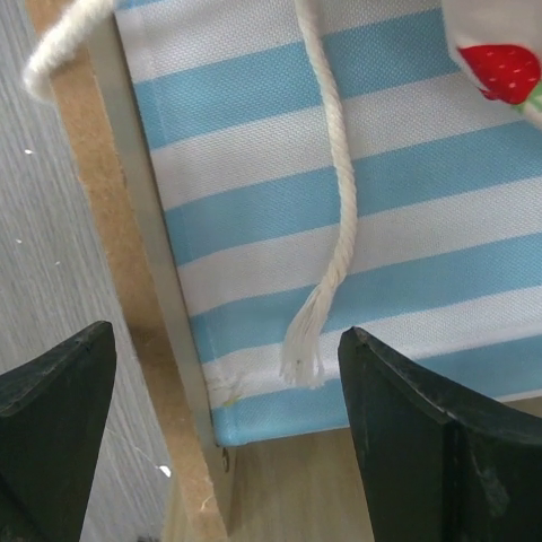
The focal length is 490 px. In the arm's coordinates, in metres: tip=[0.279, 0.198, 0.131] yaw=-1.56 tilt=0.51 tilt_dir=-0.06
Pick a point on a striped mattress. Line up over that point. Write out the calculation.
Striped mattress: at (535, 279)
Where the gripper would land: (224, 300)
Offset right in the image ≈ 0.112 m
Offset up in the image ≈ 0.007 m
Image right, in the arm's axes = (cos(yaw), sin(yaw)) = (cos(-1.56), sin(-1.56)) = (0.011, -1.000)
Image up, in the arm's axes = (-sin(yaw), cos(yaw)) = (1.000, 0.011)
Move = offset right × image right + offset up × image up = 0.112 × (0.011, -1.000) + 0.007 × (1.000, 0.011) = (0.008, -0.112) m
New position = tip + move = (0.279, 0.198) + (0.008, -0.112) = (0.287, 0.086) m
Distance to move = √(0.008² + (-0.112)²) = 0.112 m
Lined up already (within 0.02 m)? 0.112 ≥ 0.02, so no
